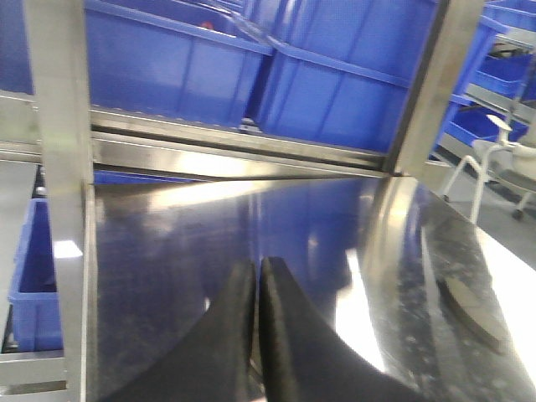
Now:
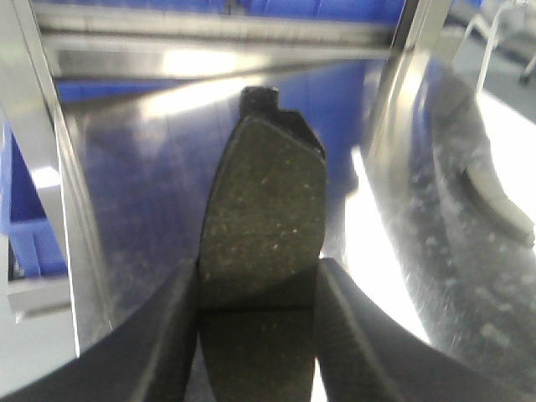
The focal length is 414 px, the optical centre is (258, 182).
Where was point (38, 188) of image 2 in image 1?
[57, 258]
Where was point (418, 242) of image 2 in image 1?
[399, 338]
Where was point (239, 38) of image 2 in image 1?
[253, 149]
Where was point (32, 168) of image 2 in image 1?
[55, 240]
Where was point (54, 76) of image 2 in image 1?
[95, 164]
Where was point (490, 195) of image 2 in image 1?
[465, 303]
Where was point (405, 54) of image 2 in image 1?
[395, 177]
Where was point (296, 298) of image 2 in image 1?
moved
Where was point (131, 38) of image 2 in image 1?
[163, 141]
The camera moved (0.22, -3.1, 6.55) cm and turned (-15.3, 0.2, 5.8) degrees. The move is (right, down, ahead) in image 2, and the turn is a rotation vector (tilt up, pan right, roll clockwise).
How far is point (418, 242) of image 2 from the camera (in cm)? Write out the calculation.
Same point in image 1: (399, 338)
Lens distortion: small
With the camera's turn undone = (399, 338) rotated by (15.3, -0.2, -5.8) degrees = (398, 207)
Parallax in y = 207 - 242 = -35 px
Pixels from centre = 207 - 182 = 25 px
Depth = (focal length * move down - pixels from centre * move ahead) / parallax = (414 * (-3.1) - 25 * 6.55) / (-35) = (-1283.4 - 163.75) / (-35) = -1447.15 / (-35) = 41.3 cm
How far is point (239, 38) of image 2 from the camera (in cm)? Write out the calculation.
Same point in image 1: (253, 149)
Lens distortion: small
With the camera's turn undone = (253, 149) rotated by (15.3, -0.2, -5.8) degrees = (242, 33)
Parallax in y = 33 - 38 = -5 px, too small to triangulate
Depth: about 64.6 cm
